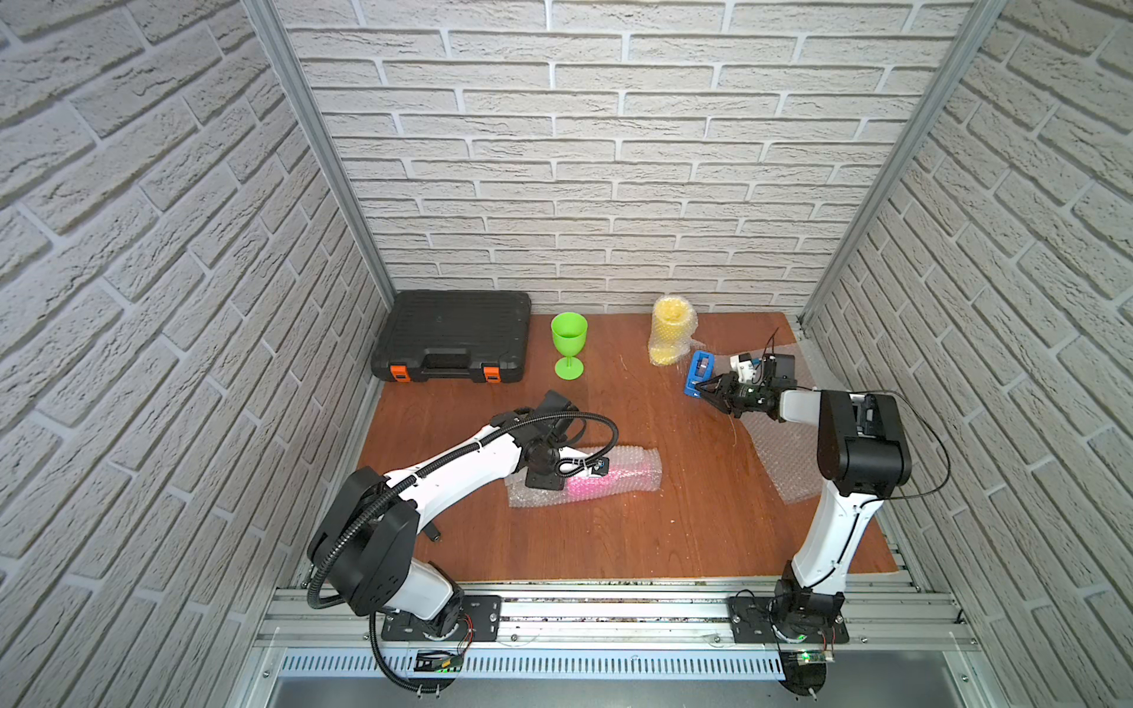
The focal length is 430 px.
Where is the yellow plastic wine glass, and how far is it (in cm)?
(671, 314), 105.3 cm
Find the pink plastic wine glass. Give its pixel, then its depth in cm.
(618, 478), 82.8 cm
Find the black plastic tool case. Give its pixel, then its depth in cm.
(434, 334), 110.5 cm
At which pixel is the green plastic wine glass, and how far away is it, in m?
(569, 330), 1.033 m
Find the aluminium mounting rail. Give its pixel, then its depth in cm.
(565, 628), 74.9 cm
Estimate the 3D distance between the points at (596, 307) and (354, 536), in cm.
93.3
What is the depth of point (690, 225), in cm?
104.7
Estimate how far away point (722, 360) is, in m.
1.124
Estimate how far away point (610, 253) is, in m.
1.113
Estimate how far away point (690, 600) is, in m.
0.786
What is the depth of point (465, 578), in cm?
80.1
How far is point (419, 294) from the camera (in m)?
1.185
